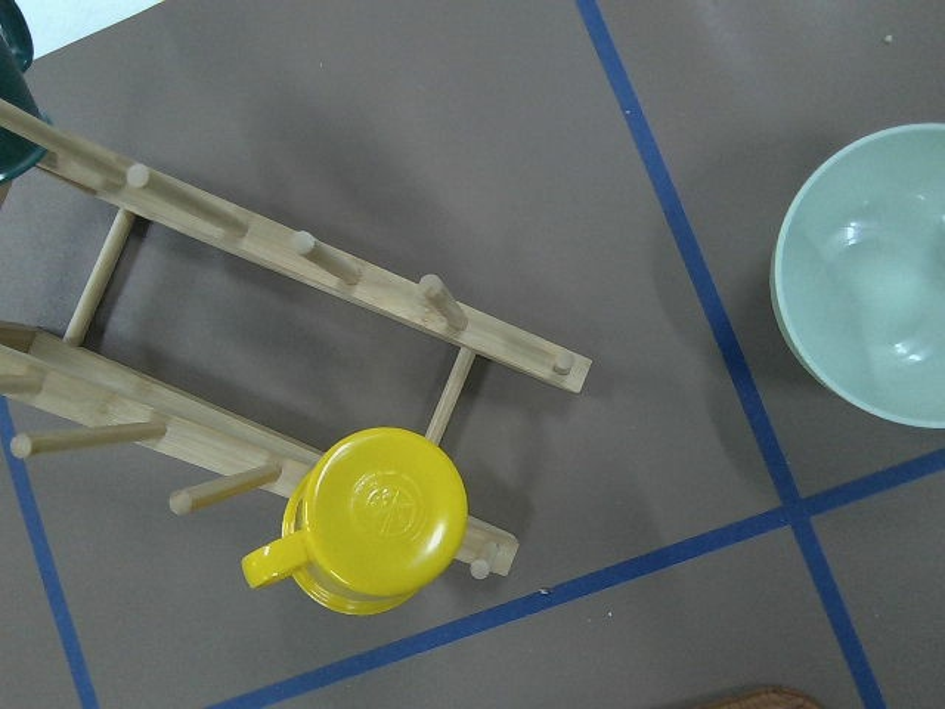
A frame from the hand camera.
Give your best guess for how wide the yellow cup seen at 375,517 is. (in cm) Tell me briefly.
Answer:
For the yellow cup seen at 375,517, the width is 6.3 cm.
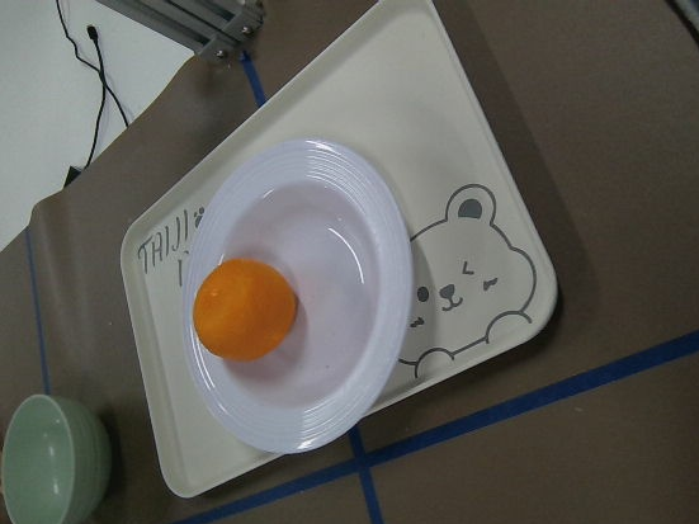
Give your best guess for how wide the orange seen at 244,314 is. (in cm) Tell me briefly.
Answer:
For the orange seen at 244,314, the width is 7.6 cm.
